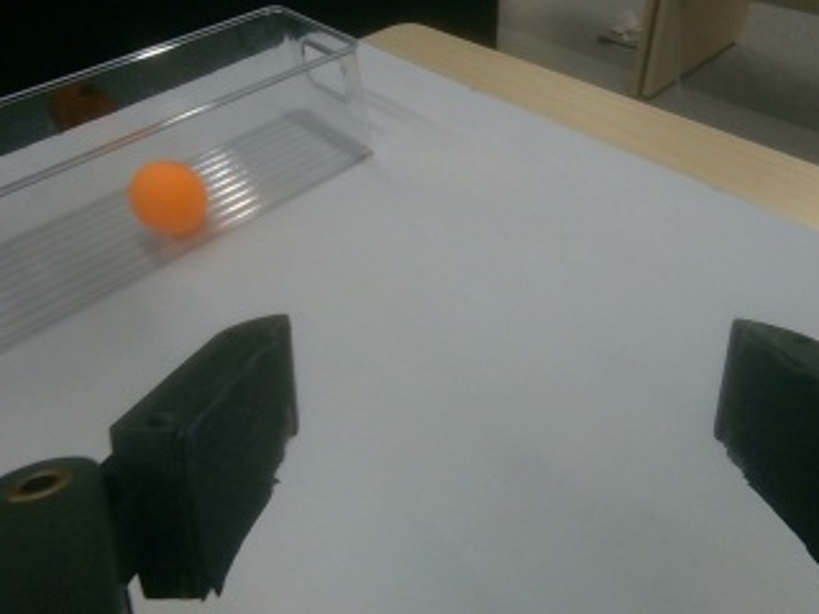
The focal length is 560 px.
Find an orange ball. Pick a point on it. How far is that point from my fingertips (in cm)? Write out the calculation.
Where the fingertips would meet: pixel (498, 339), depth ≈ 11.2 cm
Orange ball: pixel (167, 195), depth ≈ 29.7 cm
Ahead = object depth - fingertip depth = 29.7 - 11.2 = 18.5 cm
Right of the fingertips ≈ -16.3 cm
Down from the fingertips ≈ -6.6 cm
Total distance = sqrt(ahead^2 + right^2 + down^2) = sqrt(18.5^2 + (-16.3)^2 + (-6.6)^2) = 25.5 cm
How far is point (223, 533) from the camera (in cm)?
7.1
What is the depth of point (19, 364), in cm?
26.6
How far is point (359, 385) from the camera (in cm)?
24.9
